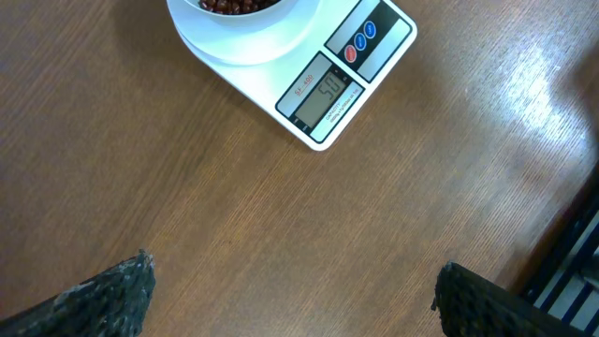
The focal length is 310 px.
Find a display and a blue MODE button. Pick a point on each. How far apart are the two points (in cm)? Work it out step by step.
Display: pixel (329, 89), depth ≈ 28.1 cm
Blue MODE button: pixel (369, 26), depth ≈ 28.1 cm
Difference in the image plane ≈ 6.9 cm
Depth difference = 28.1 − 28.1 = 0.0 cm
Total distance = √(difference in the image plane² + depth difference²) = √(6.9² + 0.0²) = 6.9 cm
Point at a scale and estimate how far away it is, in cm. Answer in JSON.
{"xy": [309, 62], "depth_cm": 27.9}
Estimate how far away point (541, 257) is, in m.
0.28
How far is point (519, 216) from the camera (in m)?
0.29
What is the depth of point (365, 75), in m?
0.28
